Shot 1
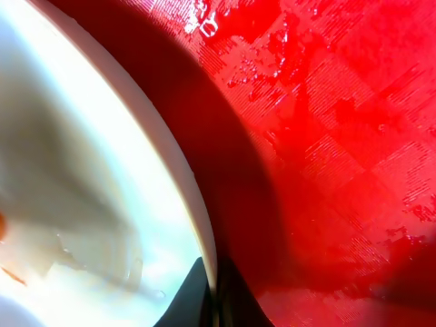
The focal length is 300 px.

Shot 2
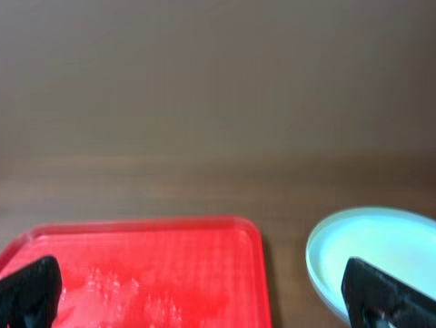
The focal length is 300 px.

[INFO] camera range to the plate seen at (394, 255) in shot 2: 37.8 centimeters
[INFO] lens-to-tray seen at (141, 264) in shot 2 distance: 41.0 centimeters
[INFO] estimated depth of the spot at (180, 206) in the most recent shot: 52.6 centimeters
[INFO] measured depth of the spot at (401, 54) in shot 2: 53.7 centimeters
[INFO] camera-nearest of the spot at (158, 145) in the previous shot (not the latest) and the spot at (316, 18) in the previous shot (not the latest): the spot at (316, 18) in the previous shot (not the latest)
